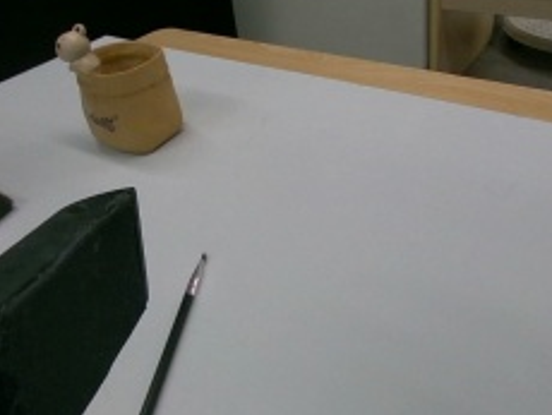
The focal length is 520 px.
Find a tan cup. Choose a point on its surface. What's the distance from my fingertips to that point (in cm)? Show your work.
Where the fingertips would meet: at (376, 205), depth ≈ 11.2 cm
Tan cup: at (128, 97), depth ≈ 42.0 cm
Ahead = object depth - fingertip depth = 42.0 - 11.2 = 30.8 cm
Right of the fingertips ≈ -17.5 cm
Down from the fingertips ≈ -6.9 cm
Straight-line distance = sqrt(ahead^2 + right^2 + down^2) = sqrt(30.8^2 + (-17.5)^2 + (-6.9)^2) = 36.1 cm
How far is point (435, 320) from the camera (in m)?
0.28
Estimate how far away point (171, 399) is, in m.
0.26
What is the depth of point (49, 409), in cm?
6.5
